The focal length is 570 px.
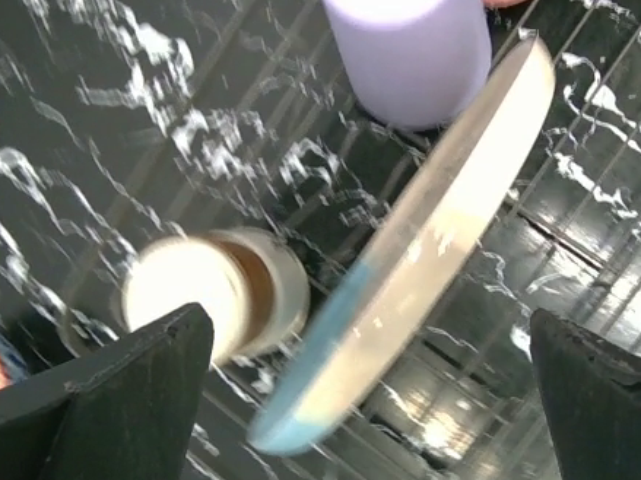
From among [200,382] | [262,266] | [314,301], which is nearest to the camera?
[200,382]

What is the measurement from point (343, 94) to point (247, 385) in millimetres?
206

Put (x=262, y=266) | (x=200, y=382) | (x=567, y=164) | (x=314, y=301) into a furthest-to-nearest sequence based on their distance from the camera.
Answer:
1. (x=314, y=301)
2. (x=567, y=164)
3. (x=262, y=266)
4. (x=200, y=382)

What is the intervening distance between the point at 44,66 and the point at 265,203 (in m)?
0.202

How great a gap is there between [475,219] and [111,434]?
0.106 meters

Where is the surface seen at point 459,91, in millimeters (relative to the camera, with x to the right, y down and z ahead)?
(75, -80, 301)

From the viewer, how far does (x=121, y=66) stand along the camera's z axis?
42.4 centimetres

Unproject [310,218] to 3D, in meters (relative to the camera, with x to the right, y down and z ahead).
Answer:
(-0.006, -0.015, 0.382)

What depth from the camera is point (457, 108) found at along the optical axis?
0.326 meters

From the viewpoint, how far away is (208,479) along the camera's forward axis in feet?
1.303

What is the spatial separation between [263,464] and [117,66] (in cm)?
29.9

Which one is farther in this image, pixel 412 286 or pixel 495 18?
pixel 495 18

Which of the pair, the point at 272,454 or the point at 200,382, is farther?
the point at 272,454

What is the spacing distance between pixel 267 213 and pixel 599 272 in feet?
0.710

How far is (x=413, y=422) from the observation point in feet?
1.181

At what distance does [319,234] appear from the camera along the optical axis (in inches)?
14.98

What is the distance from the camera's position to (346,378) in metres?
0.168

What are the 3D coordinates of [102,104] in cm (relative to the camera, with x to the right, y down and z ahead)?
(-15.6, -9.8, 42.7)

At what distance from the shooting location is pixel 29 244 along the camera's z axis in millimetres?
440

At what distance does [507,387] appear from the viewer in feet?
1.130

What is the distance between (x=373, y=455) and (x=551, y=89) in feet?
0.878

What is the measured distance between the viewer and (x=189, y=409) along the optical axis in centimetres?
13.3

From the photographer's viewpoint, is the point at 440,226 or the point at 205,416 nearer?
the point at 440,226
